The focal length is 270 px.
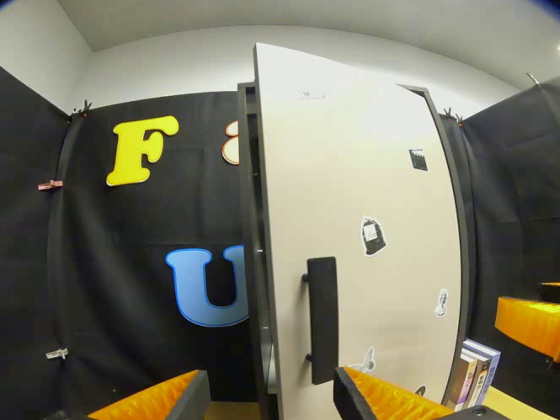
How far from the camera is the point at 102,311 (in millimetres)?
747

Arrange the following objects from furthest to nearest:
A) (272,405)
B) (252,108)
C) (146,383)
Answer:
1. (146,383)
2. (252,108)
3. (272,405)

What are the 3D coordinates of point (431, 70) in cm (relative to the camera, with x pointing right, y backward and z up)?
(90.1, -122.4, 99.1)

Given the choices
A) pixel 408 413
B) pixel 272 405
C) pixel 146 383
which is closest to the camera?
pixel 408 413

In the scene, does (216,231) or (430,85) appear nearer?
(216,231)

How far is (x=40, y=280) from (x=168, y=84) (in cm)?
108.2

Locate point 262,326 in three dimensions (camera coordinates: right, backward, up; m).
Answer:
(-0.028, -0.398, -0.213)

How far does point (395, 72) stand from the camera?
4.129 ft

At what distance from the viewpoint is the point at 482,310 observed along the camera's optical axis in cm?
96.6

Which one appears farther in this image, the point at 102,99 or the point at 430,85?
the point at 430,85

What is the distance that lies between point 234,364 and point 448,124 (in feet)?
5.337

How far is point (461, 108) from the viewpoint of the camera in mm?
1206

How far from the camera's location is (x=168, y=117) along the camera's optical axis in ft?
3.213

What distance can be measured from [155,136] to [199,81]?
39.3cm

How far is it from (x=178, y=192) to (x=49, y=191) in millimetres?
558

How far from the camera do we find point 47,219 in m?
0.744

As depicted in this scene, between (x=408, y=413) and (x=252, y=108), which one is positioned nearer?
(x=408, y=413)

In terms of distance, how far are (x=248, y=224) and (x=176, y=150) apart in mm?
689

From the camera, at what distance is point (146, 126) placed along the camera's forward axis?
956mm

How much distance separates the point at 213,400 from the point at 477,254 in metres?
1.415

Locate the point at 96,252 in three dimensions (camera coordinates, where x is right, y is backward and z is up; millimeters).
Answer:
(-655, -791, -152)

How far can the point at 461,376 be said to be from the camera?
438mm

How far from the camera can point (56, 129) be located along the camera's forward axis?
0.807 m
